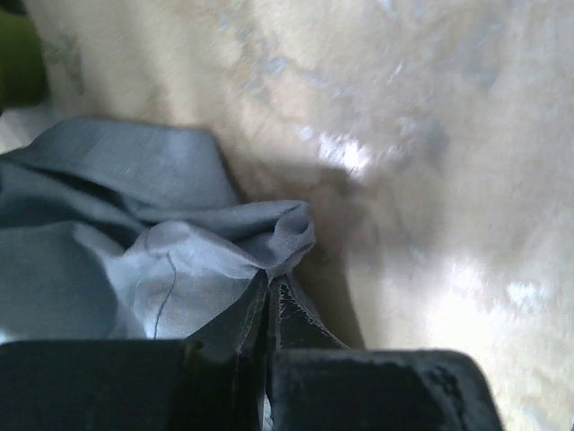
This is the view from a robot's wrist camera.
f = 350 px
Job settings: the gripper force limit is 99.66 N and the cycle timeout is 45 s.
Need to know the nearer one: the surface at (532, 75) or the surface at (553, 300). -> surface at (532, 75)
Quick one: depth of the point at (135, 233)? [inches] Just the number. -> 6.6
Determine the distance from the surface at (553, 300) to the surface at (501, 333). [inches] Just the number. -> 0.9
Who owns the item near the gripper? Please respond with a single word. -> Unknown
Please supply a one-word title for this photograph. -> Fabric
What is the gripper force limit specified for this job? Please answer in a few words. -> 99.66 N
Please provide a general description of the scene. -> A grey piece of fabric lies crumpled on a pale, mottled, shiny surface, with a dark gripper at the lower edge of the view. Part of a green object is visible in the upper left corner. Bright reflections appear on the surface to the right.
